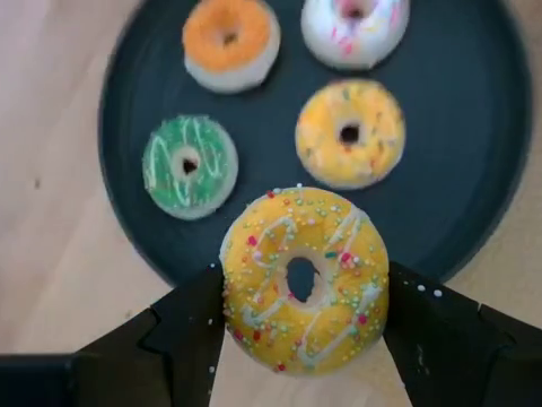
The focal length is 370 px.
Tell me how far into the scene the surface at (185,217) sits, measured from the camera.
18 centimeters, roughly.
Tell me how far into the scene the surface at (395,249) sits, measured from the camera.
17 centimeters, roughly.
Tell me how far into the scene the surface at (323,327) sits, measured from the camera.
9 centimeters, roughly.
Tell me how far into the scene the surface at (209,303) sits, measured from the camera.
8 centimeters, roughly.
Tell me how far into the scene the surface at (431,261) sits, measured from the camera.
16 centimeters, roughly.
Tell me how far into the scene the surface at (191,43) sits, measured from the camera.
18 centimeters, roughly.
